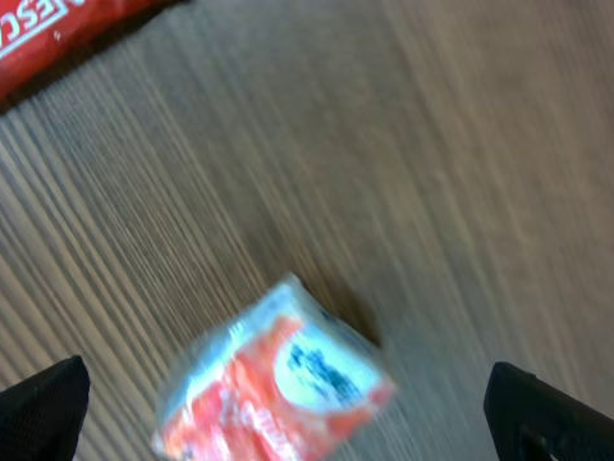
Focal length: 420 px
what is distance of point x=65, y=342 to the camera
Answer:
Around 163 mm.
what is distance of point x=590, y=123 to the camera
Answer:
Around 147 mm.
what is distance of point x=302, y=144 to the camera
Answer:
Around 146 mm.
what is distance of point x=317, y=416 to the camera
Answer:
Around 140 mm.
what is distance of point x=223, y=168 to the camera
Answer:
Around 148 mm.
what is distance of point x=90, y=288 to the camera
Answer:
Around 158 mm.
